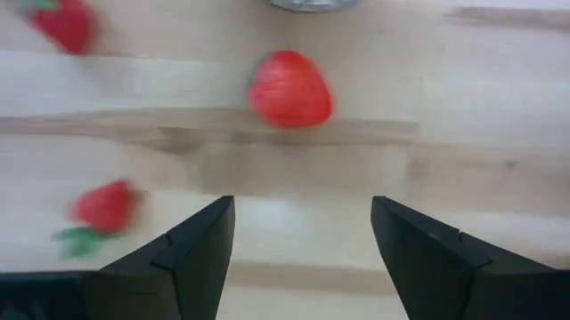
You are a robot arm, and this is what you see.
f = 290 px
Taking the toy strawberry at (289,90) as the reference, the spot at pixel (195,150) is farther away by 0.044 metres.
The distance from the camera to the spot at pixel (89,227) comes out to 0.180 metres.
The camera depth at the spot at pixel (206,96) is 0.192 metres.
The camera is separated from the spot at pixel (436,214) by 0.192 metres.
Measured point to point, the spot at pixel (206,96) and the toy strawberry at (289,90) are 0.068 metres apart.
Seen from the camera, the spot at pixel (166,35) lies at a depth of 0.190 metres.
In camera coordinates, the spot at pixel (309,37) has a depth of 0.187 metres.
